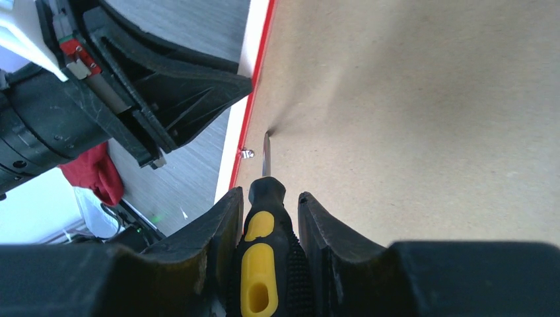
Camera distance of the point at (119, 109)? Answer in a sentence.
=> From where the picture was taken, the point at (119, 109) is about 167 mm away.
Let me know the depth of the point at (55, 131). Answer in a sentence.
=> In camera coordinates, the point at (55, 131) has a depth of 164 mm.
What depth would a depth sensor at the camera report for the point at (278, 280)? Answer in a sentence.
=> The point at (278, 280) lies at roughly 91 mm from the camera.
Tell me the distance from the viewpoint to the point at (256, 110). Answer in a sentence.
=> The estimated depth of the point at (256, 110) from the camera is 256 mm.
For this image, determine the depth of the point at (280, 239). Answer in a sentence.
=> The distance between the lens and the point at (280, 239) is 106 mm.
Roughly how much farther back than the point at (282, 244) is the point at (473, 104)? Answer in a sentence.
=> Subtracting the depth of the point at (282, 244) from that of the point at (473, 104) gives 55 mm.
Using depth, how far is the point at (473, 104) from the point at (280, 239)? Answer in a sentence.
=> The point at (473, 104) and the point at (280, 239) sit about 136 mm from each other.
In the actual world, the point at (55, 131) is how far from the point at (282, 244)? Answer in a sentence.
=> The point at (55, 131) and the point at (282, 244) sit about 151 mm from each other.
